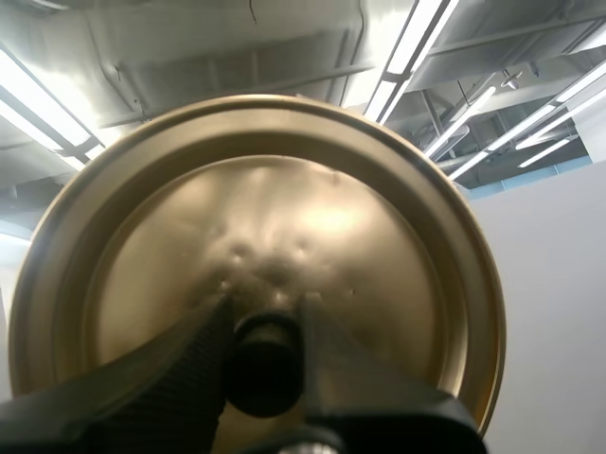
### Which of the gold pot lid near 379,228 and pixel 590,218 is at the front, depth-wise? Tell me briefly.
The gold pot lid near 379,228, I think.

### Which of pixel 426,127 and pixel 441,46 is at the front, depth-wise? Tell me briefly.
Pixel 441,46, I think.

### Which of pixel 240,260 and pixel 557,436 is at the front, depth-wise? Tell me briefly.
Pixel 240,260, I think.

### Which of pixel 541,338 and pixel 451,64 is at the front, depth-wise? Tell me briefly.
Pixel 541,338, I think.

### How far off is pixel 451,64 from pixel 426,127? In centimeters, please. Tell me briefly.
Just about 223.8 centimetres.

